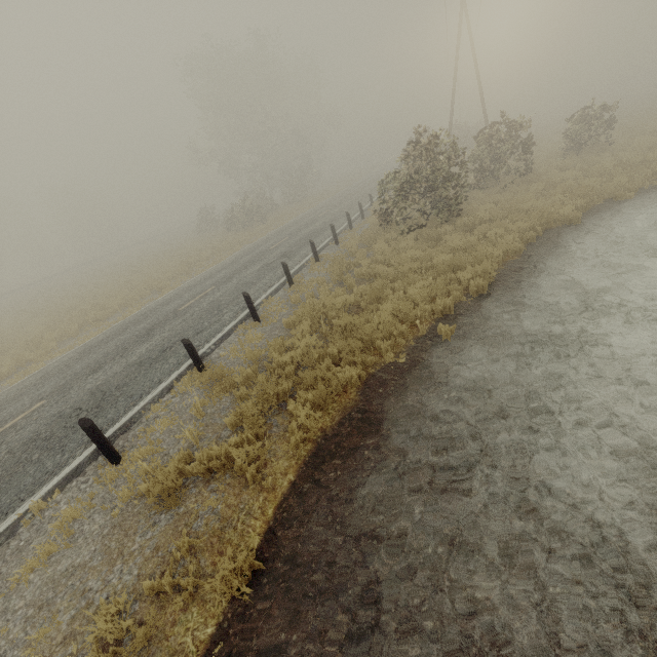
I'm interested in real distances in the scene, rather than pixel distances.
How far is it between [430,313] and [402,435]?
369 cm

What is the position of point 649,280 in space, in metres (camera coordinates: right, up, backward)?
(6.80, 1.01, -6.96)

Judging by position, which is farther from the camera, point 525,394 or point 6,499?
point 6,499

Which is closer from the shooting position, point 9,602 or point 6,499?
point 9,602

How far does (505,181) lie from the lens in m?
17.3

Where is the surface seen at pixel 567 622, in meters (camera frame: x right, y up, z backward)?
(2.09, -2.58, -2.88)

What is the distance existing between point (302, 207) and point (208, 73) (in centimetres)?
1631

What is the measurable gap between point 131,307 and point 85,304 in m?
6.23

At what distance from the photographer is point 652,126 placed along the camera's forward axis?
18.3 meters

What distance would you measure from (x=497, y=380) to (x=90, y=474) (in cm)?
740

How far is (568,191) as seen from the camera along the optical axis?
12297 millimetres

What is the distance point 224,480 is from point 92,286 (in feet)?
89.7

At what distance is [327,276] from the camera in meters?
12.2

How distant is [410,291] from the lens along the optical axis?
867 centimetres

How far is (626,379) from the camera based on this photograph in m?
4.95

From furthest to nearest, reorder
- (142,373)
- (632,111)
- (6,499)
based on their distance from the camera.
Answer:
(632,111) → (142,373) → (6,499)

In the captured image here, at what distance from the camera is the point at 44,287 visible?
3481 cm

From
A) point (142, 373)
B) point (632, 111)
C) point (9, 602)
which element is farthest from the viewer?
point (632, 111)

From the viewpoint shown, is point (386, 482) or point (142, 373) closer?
point (386, 482)

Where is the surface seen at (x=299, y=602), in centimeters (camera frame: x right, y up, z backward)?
(-31, -293, -352)

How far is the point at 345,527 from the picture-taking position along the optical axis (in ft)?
13.4

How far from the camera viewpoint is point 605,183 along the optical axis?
12.3 meters

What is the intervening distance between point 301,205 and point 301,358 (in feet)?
102
